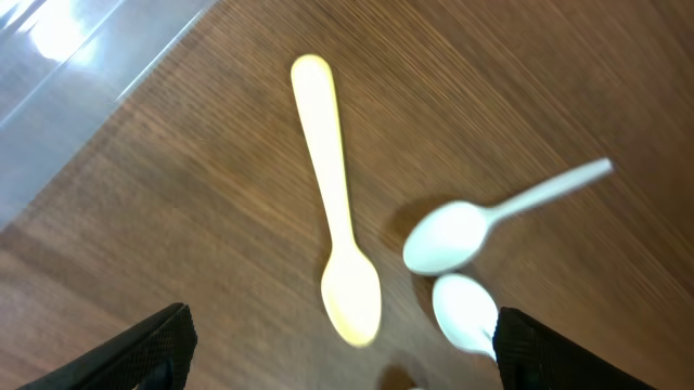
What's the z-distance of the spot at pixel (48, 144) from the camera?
16.6 cm
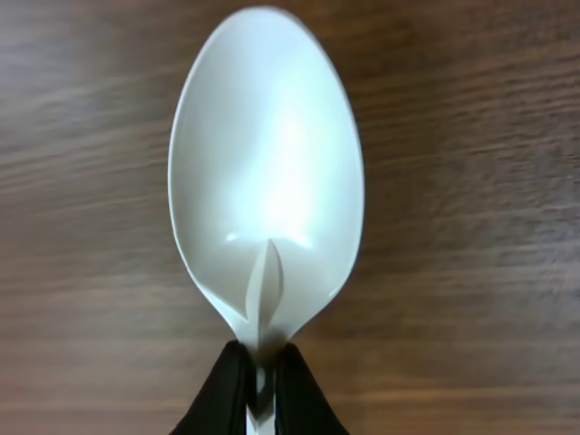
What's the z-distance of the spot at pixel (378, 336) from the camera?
11.6 cm
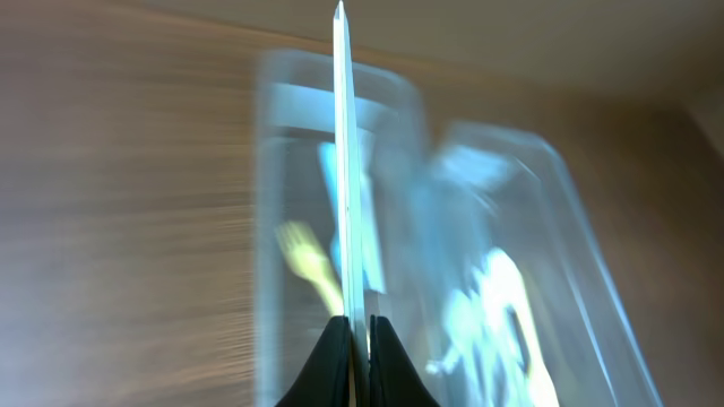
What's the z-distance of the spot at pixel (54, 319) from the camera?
24.6 cm
